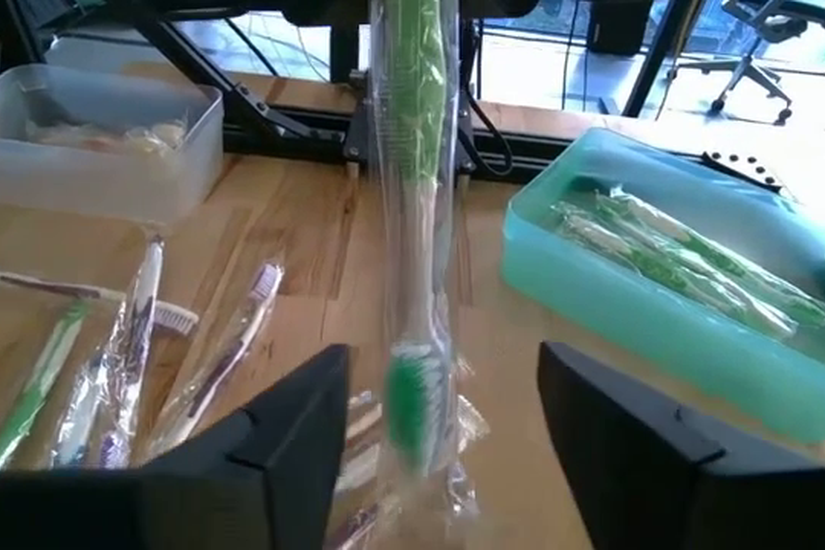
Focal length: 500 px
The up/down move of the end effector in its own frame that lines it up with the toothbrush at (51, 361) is 3.8 inches down.
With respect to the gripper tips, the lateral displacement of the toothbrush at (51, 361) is 8.8 inches left.
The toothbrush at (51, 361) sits 11.5 inches from the camera.
